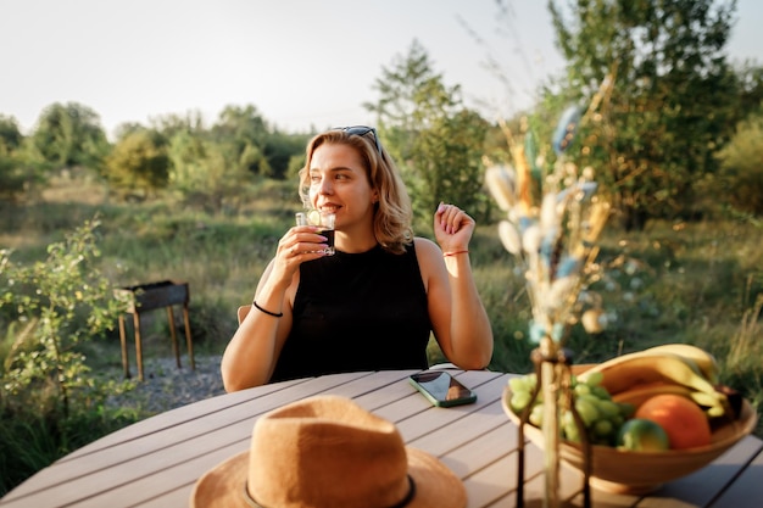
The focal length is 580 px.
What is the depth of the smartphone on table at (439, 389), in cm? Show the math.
Opposite edges: (409, 376), (476, 399)
Physical span ~ 20.3 cm
Span in pixels = sqrt((476 - 409)**2 + (399 - 376)**2) = 71 px
Depth = focal length * physical span / span in pixels = 580 * 20.3 / 71 = 165.8 cm
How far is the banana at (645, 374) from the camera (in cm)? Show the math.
Opposite edges: (587, 371), (720, 393)
Physical span ~ 25.8 cm
Span in pixels = sqrt((720 - 587)**2 + (393 - 371)**2) = 135 px
Depth = focal length * physical span / span in pixels = 580 * 25.8 / 135 = 110.8 cm
